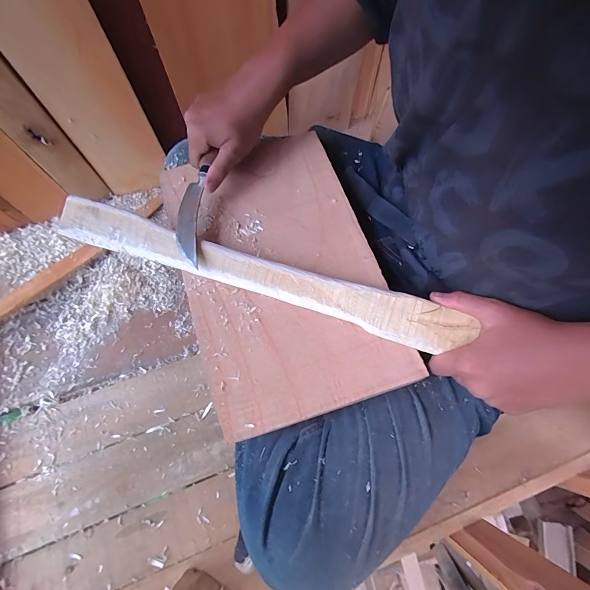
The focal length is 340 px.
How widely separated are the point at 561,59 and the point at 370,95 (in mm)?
610

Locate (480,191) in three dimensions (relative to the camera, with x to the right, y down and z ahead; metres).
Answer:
(0.127, -0.071, 0.230)

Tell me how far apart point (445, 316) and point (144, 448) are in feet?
1.499

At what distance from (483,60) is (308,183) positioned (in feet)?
0.791

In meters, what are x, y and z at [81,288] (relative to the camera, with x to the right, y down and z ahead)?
(-0.368, -0.012, 0.579)

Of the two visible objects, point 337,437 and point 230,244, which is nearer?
point 337,437

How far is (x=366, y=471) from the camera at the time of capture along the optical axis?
11.56 inches

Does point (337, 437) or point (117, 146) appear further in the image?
point (117, 146)

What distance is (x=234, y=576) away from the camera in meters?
0.449

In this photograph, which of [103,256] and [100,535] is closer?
[100,535]

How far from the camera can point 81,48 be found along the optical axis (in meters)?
0.428

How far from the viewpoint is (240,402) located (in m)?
0.313

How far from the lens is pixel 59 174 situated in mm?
557

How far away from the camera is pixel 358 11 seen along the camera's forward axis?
38.9 cm

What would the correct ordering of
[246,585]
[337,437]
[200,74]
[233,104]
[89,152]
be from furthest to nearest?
[89,152], [200,74], [246,585], [233,104], [337,437]

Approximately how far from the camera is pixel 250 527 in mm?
293

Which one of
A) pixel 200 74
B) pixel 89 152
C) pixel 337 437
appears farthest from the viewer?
pixel 89 152

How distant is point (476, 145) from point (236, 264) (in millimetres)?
228

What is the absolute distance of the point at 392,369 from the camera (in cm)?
32.4

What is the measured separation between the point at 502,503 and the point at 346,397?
13.73 inches

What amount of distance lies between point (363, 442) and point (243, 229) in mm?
255

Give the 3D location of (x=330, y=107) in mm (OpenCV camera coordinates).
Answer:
(69, -359, 644)

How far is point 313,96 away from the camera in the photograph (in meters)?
0.596
